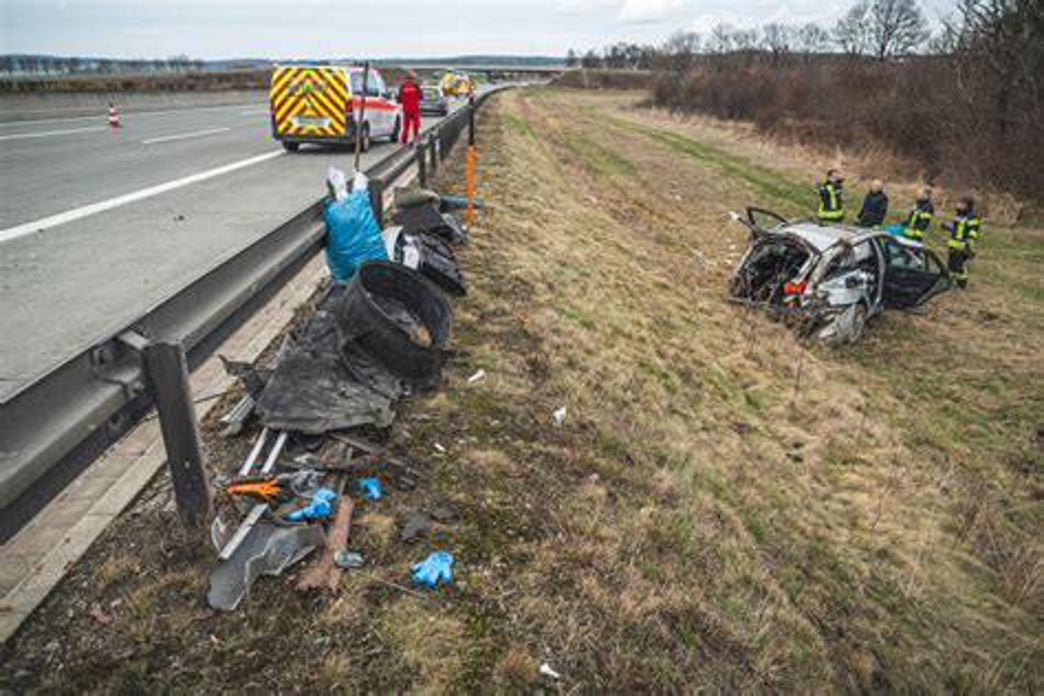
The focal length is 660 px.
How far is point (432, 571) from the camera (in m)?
3.123
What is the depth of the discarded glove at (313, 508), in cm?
331.5
